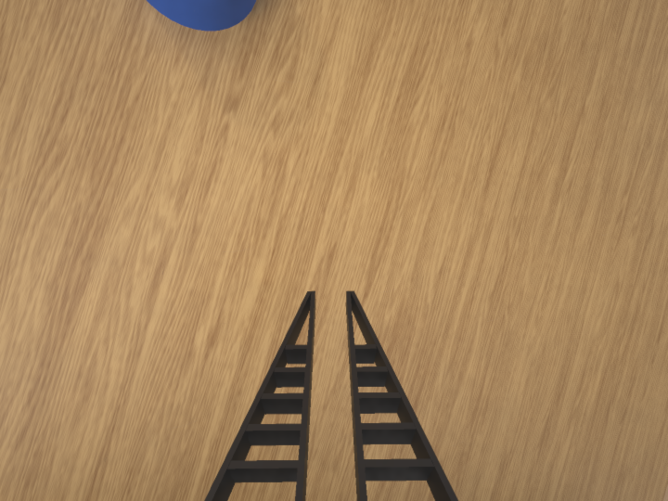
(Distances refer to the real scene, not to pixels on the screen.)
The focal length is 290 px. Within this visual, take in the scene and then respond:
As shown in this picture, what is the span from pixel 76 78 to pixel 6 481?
0.977 ft

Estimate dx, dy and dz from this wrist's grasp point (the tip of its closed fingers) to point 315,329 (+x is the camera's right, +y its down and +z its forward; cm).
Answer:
(-1.6, 5.6, 15.5)

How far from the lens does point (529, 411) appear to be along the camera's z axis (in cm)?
38.9

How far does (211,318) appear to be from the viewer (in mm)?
250

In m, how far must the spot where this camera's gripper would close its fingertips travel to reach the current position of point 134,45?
0.247

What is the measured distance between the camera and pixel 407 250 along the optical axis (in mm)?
309

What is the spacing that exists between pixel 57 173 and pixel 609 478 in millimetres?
805

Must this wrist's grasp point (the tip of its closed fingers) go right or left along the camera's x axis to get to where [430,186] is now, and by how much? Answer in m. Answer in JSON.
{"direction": "right", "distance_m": 0.105}

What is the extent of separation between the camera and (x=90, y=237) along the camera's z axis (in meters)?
0.218

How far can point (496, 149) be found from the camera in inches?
13.31

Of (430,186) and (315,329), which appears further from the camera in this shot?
(430,186)

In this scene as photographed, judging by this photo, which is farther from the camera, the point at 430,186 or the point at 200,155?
the point at 430,186

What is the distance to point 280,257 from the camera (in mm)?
265

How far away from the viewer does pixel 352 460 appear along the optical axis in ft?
1.003

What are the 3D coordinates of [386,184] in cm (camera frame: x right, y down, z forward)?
(5.3, -6.8, 29.5)

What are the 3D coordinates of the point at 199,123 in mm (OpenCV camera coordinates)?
(-109, -103, 236)

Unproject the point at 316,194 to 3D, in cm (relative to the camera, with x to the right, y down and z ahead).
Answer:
(-1.6, -5.3, 27.2)

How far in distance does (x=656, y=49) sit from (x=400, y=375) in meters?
0.593

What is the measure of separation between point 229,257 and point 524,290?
0.358 meters

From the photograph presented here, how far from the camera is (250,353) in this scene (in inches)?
10.35

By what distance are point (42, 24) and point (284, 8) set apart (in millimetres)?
175

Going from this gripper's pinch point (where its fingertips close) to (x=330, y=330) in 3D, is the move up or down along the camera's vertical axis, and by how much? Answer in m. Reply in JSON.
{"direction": "down", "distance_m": 0.059}

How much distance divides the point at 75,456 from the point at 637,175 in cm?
73.4

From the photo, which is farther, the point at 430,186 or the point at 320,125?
the point at 430,186

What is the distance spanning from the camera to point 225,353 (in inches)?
10.07
